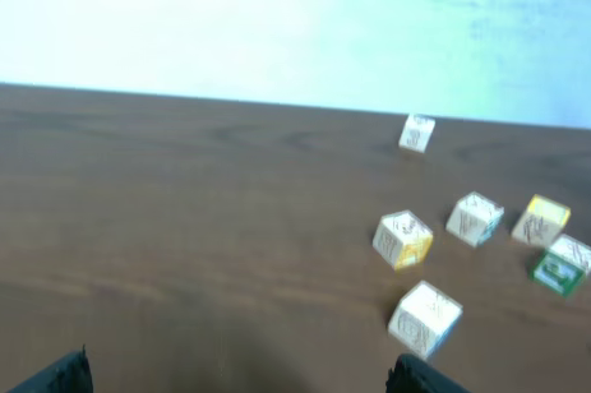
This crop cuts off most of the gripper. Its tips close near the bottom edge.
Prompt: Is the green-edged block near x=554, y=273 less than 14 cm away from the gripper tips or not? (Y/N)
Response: N

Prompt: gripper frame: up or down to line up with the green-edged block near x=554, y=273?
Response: down

